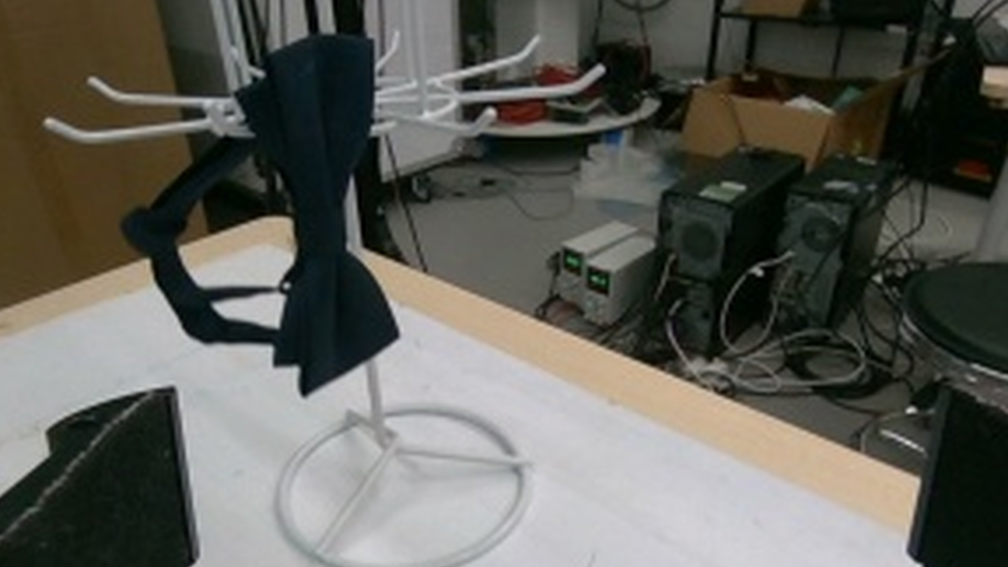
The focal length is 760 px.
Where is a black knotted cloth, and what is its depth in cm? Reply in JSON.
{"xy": [306, 106], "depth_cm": 23.2}
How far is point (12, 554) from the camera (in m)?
0.062
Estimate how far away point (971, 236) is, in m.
2.135
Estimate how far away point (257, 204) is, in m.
2.467
